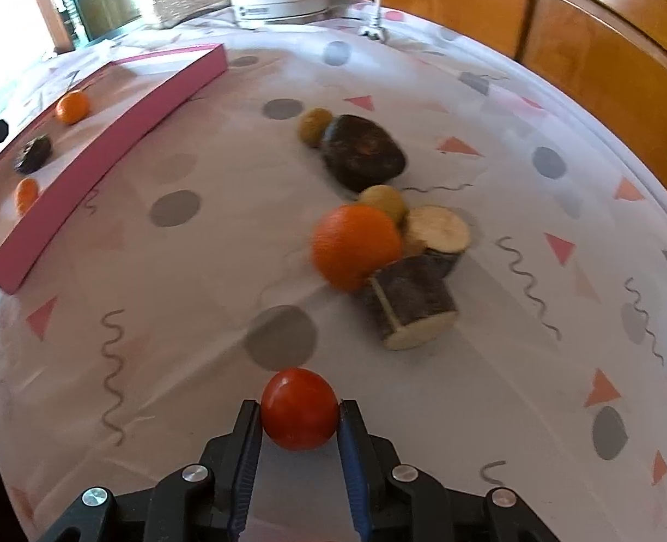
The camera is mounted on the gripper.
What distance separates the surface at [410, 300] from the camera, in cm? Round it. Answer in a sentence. Measured from the camera, the surface at [410, 300] is 12 centimetres away.
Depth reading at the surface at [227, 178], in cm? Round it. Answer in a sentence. Seen from the camera, the surface at [227, 178] lies at a depth of 20 centimetres.
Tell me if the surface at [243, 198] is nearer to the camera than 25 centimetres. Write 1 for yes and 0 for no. 1
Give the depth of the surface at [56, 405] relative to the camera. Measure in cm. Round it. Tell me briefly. The surface at [56, 405] sits 11 centimetres from the camera.
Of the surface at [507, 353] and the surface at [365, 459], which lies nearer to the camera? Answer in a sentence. Checking the surface at [507, 353] against the surface at [365, 459], the one with less depth is the surface at [365, 459].
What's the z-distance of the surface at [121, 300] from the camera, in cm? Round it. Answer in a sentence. Looking through the camera, the surface at [121, 300] is about 15 centimetres away.
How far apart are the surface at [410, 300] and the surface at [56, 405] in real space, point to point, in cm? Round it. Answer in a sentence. The straight-line distance between the surface at [410, 300] and the surface at [56, 405] is 17 centimetres.
